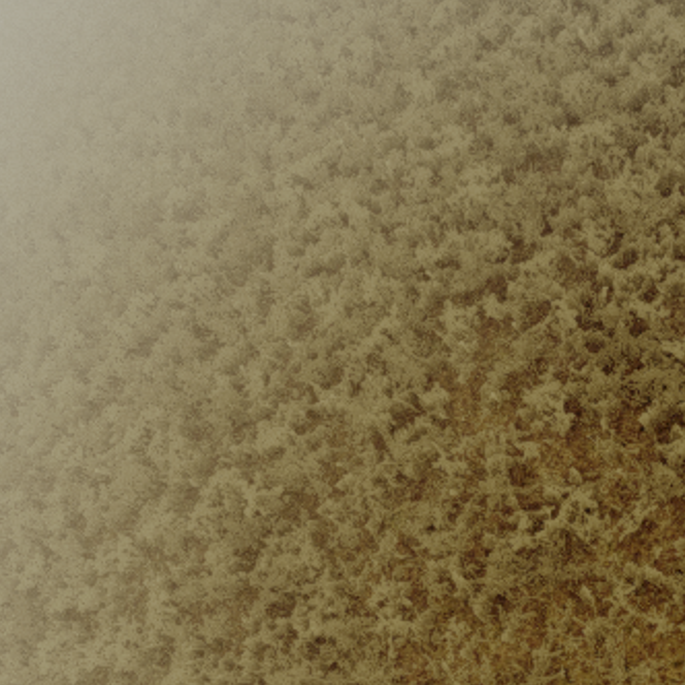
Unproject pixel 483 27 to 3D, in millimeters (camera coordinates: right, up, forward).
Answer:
(2343, 5104, 11472)

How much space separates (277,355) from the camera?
1018 cm

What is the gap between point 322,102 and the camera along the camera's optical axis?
1255cm

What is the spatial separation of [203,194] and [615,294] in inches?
333

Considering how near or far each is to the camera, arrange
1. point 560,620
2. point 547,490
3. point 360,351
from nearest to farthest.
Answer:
point 560,620 → point 547,490 → point 360,351

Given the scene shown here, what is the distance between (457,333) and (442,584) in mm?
3267

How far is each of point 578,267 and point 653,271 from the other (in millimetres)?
1097

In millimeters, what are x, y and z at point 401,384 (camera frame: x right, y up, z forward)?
(751, -576, 8324)

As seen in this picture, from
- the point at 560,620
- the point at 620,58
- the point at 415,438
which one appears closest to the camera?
the point at 560,620

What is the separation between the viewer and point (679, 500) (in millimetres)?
6529

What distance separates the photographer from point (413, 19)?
12.3m

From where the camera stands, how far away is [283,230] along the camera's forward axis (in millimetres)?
11250

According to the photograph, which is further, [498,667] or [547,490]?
[547,490]

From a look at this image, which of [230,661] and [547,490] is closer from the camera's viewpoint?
[547,490]

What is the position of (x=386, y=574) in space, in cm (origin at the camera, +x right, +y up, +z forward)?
(53, -276, 754)

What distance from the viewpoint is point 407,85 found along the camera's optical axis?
37.0 ft

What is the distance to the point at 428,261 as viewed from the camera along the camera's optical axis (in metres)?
9.53

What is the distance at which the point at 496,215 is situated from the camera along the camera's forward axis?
30.4ft

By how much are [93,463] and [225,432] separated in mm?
2522

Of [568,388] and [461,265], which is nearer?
[568,388]

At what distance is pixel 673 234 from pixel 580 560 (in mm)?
4172

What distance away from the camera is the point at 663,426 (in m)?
7.00

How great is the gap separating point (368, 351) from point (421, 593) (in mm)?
3146
